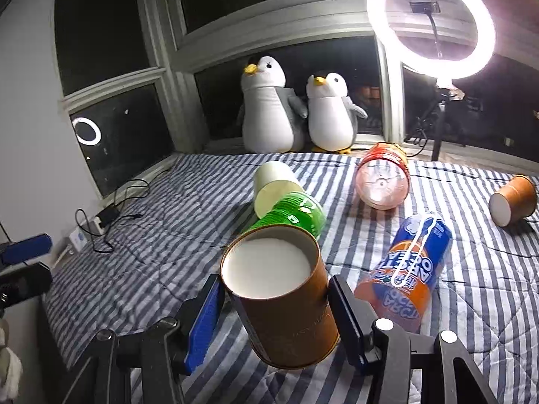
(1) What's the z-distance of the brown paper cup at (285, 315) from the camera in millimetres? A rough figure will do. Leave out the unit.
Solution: 102
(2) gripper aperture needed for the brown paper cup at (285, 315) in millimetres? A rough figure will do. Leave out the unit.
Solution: 47
